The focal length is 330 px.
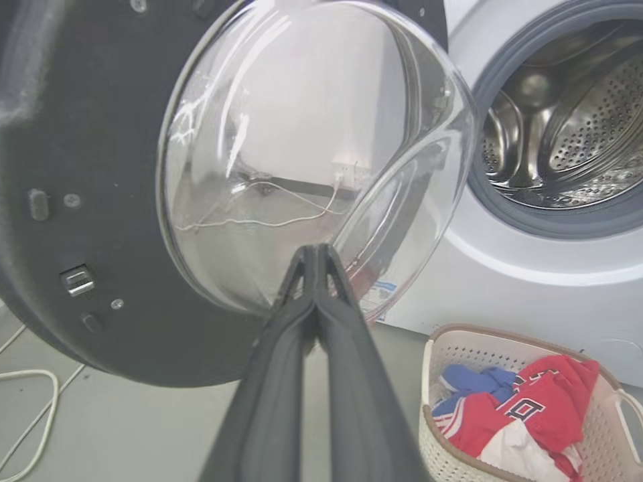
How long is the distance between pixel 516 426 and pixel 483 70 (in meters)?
0.505

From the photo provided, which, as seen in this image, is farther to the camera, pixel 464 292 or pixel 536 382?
pixel 464 292

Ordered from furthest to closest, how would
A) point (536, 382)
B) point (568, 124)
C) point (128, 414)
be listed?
point (568, 124), point (128, 414), point (536, 382)

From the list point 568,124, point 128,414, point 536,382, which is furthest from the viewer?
point 568,124

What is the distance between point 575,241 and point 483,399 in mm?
296

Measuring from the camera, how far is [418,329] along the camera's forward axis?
2.346ft

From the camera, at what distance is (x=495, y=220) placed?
54.1 centimetres

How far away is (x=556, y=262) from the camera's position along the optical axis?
1.778ft

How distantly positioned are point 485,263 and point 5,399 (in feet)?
3.122

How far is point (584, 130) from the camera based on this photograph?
0.736 m

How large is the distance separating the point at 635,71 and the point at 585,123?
133 mm

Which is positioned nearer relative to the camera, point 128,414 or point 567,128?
point 128,414

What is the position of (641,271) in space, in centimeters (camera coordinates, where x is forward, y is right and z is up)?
(49.3, 51.1, -4.9)

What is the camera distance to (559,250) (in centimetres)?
53.0

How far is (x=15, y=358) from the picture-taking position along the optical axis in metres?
0.705

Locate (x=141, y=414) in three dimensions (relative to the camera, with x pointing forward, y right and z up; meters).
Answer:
(0.617, -0.336, -0.324)

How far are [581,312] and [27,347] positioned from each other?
1.139 metres

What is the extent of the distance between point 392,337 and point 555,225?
39.9 centimetres

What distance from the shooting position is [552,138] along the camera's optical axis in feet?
2.523

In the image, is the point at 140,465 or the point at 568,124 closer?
the point at 140,465

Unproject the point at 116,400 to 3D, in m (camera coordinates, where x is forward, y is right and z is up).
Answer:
(0.639, -0.398, -0.310)

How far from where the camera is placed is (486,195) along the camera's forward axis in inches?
20.62

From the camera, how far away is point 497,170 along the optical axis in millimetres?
837
